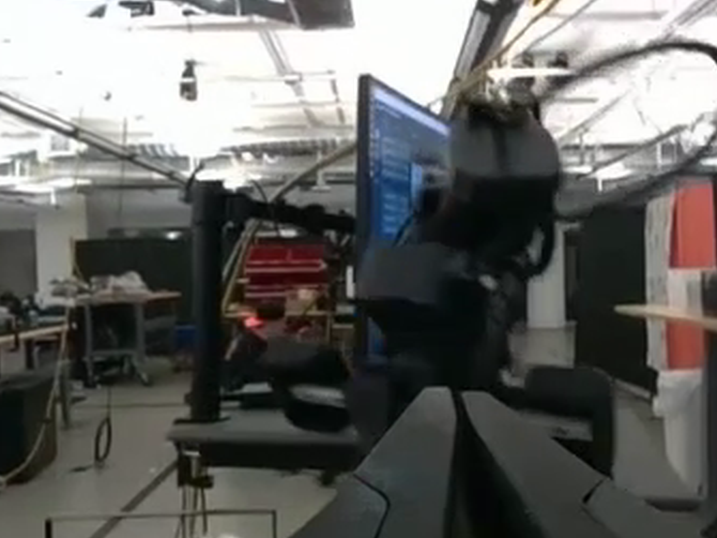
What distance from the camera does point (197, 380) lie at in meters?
1.139

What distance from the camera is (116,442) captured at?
474.6 cm

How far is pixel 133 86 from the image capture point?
549.0 cm

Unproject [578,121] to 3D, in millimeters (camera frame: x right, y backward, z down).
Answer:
(1632, -5084, -1087)

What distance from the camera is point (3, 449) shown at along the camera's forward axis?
4.132m

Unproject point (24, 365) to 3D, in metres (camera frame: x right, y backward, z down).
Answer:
(-2.364, -5.005, 0.688)

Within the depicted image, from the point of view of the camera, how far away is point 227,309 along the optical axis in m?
1.190

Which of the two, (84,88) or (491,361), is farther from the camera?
(84,88)

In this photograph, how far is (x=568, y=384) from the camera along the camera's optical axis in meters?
0.314

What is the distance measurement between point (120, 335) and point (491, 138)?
6162 millimetres

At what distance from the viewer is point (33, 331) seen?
194.17 inches

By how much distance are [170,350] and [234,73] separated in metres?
2.508

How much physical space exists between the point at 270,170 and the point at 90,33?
1609 millimetres

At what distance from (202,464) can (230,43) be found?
15.192 ft

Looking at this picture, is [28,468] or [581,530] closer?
[581,530]

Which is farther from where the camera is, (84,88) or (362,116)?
(84,88)

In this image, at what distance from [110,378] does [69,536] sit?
2939 millimetres

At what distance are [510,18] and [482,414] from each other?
3.212 meters

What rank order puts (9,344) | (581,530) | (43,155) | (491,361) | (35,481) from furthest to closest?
(43,155)
(9,344)
(35,481)
(491,361)
(581,530)

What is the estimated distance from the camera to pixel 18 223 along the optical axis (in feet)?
18.627

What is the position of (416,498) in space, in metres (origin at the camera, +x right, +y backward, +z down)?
(0.006, -0.068, 0.023)

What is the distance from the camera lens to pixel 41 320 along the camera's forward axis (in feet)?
17.108

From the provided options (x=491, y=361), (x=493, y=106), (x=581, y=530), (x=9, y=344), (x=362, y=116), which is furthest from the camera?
(x=9, y=344)
